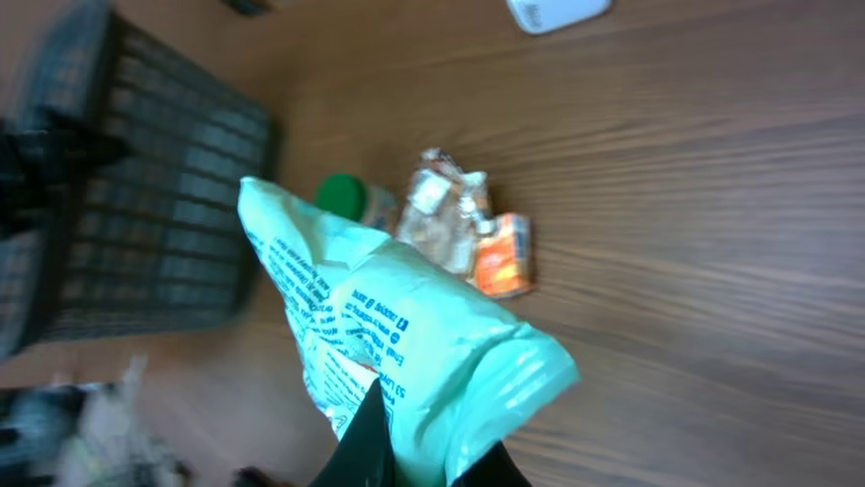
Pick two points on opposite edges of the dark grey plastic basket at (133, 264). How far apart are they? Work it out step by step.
Actual size: about 35.0 cm
Edges: (119, 334), (159, 43)
Size in the image = sqrt((159 - 119)^2 + (334 - 43)^2) = 294 px
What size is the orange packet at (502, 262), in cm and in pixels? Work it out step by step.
Actual size: about 7.6 cm
Edges: (501, 216), (503, 297)
Size in the image = sqrt((503 - 501)^2 + (297 - 216)^2) = 81 px
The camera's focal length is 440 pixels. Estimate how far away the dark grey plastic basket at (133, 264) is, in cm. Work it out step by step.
Distance = focal length * actual size / size in the image = 440 * 35.0 / 294 = 52.4 cm
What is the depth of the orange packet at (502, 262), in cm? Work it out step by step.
Distance = focal length * actual size / size in the image = 440 * 7.6 / 81 = 41.3 cm
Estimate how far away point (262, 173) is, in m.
0.662
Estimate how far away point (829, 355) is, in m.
0.294
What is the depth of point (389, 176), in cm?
55.7
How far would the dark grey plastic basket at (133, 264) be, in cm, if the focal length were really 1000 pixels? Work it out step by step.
Distance = focal length * actual size / size in the image = 1000 * 35.0 / 294 = 119.0 cm
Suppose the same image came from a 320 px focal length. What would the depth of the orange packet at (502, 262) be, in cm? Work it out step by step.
Distance = focal length * actual size / size in the image = 320 * 7.6 / 81 = 30.0 cm
